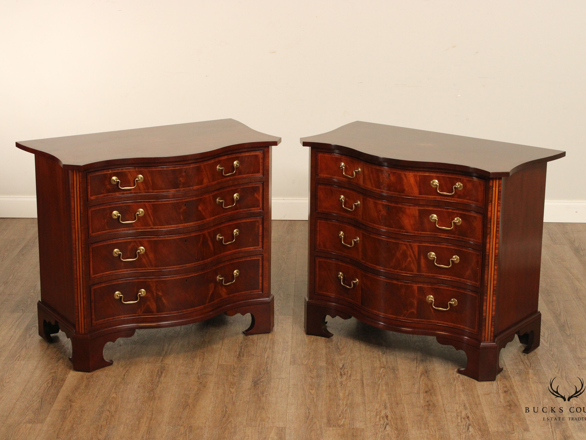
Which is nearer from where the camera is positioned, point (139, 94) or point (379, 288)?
point (379, 288)

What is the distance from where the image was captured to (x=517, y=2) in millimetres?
4376

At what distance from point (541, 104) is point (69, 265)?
311 centimetres

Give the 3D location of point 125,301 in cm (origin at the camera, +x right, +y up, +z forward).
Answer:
(-64, -31, 282)

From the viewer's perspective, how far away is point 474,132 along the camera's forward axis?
4.60m

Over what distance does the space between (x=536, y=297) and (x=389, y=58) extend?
2023 millimetres

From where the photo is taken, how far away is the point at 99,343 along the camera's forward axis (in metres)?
2.83

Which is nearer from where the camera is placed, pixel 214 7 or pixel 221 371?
pixel 221 371

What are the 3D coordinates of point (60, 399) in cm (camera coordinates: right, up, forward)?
(-84, -65, 264)

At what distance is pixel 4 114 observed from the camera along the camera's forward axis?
15.1 feet

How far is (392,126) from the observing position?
3.37m

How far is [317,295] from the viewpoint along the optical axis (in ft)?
10.3

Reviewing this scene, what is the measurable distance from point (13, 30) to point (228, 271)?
8.04ft

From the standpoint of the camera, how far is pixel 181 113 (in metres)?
4.60

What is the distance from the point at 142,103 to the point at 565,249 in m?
2.69

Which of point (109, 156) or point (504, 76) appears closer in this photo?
point (109, 156)

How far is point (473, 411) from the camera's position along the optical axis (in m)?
2.59

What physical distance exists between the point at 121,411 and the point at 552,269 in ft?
7.97

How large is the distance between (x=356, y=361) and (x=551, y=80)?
2.49 m

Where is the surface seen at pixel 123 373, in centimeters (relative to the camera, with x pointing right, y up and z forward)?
(-66, -59, 284)

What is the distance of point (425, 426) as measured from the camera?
2509mm
